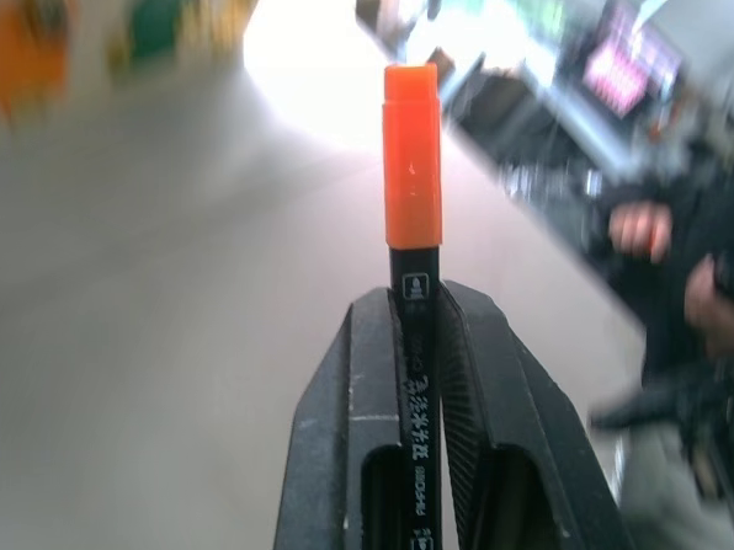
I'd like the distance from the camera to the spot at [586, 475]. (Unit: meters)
Maybe 0.058 m.
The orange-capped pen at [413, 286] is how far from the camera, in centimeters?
It's 9.1 cm away.
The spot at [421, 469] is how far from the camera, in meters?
The camera is 0.086 m from the spot at [421, 469].
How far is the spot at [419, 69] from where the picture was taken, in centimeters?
It's about 8.8 cm away.
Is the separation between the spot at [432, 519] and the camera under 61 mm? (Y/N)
N
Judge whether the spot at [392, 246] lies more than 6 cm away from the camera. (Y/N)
Y
